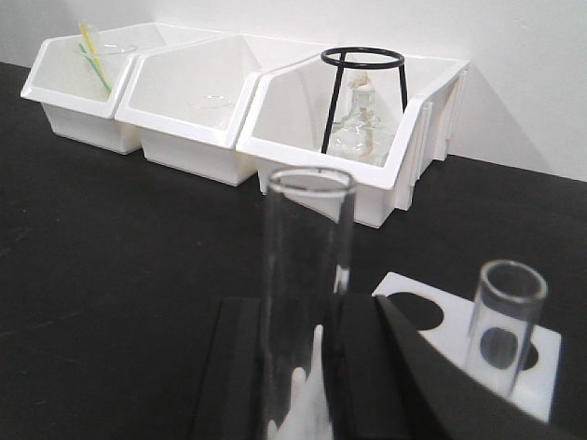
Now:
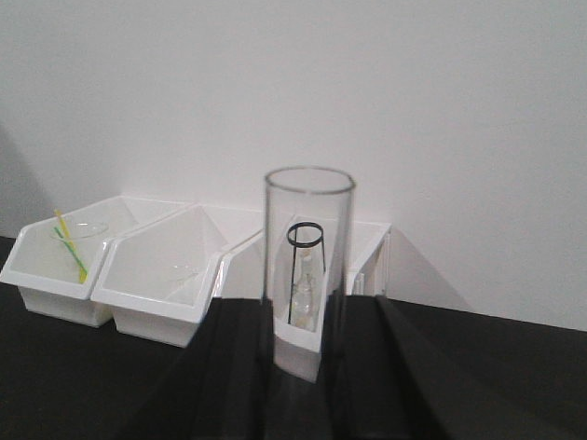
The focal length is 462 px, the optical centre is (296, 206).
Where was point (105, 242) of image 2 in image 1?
[131, 58]
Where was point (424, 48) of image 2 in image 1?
out of view
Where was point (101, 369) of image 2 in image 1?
[125, 191]
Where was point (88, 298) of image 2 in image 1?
[112, 117]
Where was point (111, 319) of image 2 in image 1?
[139, 146]
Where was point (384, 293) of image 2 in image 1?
[448, 144]
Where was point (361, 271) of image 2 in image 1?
[430, 100]
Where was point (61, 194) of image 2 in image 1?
[90, 18]
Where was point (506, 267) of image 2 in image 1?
out of view
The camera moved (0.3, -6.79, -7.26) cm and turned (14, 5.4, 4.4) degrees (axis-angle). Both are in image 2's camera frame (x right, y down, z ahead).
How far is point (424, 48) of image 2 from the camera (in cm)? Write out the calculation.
In image 1: out of view, so can't triangulate
Depth by eye ≈ 56.2 cm
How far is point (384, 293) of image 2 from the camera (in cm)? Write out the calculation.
In image 1: (448, 144)
Lens distortion: small
Without the rotation = (448, 144) rotated by (-14, -5.4, -4.4) degrees = (400, 248)
Shift in y = 248 − 293 = -45 px
Pixels from centre = 248 − 206 = 42 px
Depth = (focal length × move down − pixels from centre × move ahead) ÷ shift = (462 × (-6.79) − 42 × (-7.26)) ÷ (-45) = (-3136.98 − (-304.92)) ÷ (-45) = -2832.06 ÷ (-45) = 62.9 cm
